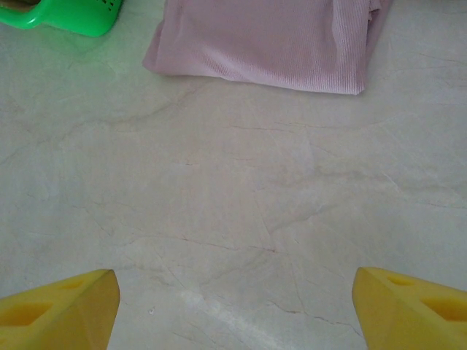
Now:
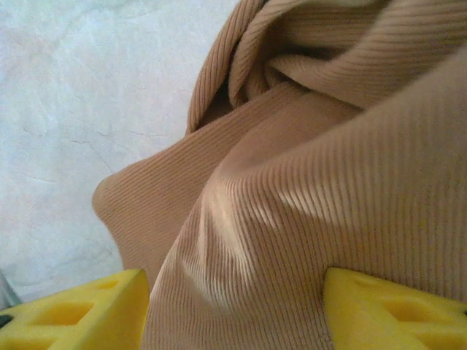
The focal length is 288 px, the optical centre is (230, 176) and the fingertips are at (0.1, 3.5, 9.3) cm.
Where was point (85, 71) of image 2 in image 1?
[84, 158]
